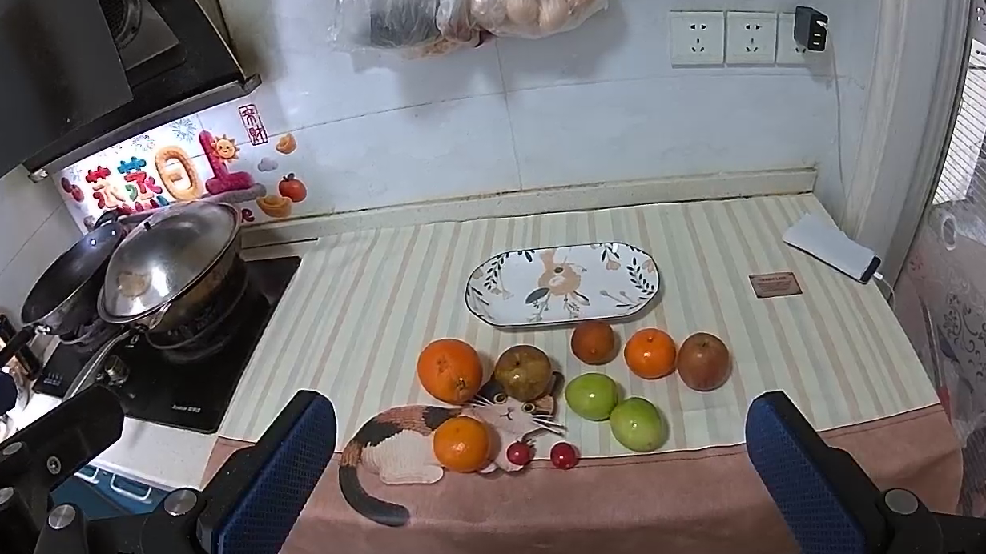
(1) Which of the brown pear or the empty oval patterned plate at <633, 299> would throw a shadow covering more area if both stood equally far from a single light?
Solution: the empty oval patterned plate
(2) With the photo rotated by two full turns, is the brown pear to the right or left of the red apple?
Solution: left
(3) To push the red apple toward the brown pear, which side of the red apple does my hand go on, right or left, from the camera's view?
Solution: right
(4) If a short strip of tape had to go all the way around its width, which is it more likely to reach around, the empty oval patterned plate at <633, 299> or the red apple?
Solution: the red apple
